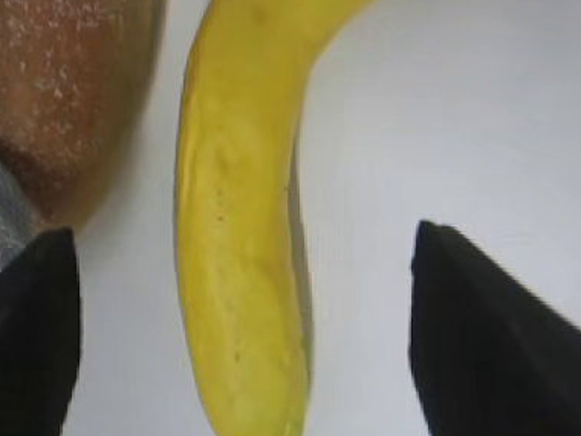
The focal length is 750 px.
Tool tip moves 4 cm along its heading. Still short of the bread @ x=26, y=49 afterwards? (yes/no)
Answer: Yes.
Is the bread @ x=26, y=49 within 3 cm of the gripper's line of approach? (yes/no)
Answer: No.
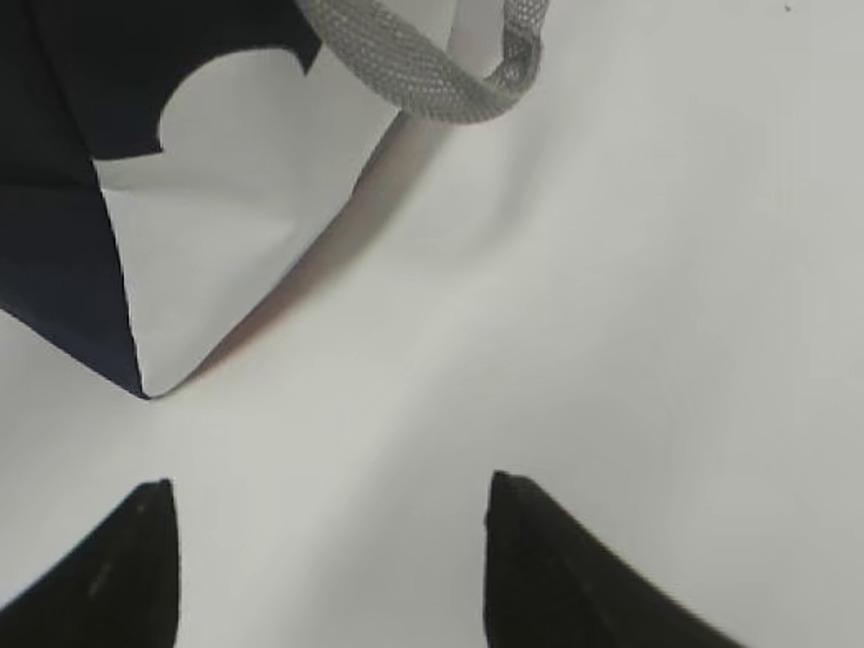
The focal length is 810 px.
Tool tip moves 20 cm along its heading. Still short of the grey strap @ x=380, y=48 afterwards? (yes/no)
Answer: No.
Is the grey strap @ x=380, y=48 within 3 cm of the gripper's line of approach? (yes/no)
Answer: No.
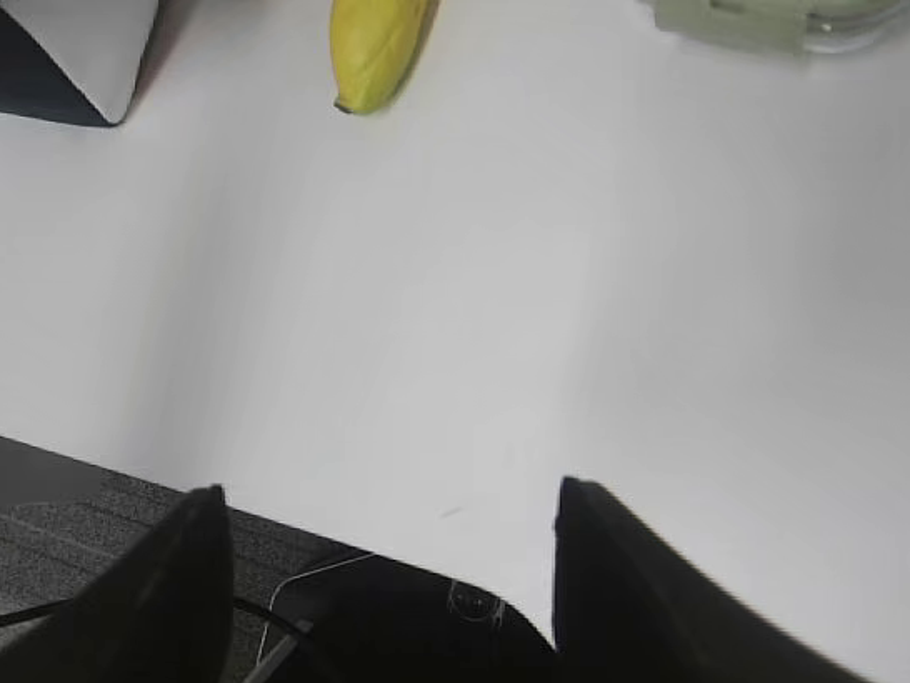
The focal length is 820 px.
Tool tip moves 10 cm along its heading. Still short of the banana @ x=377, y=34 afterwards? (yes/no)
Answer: Yes.
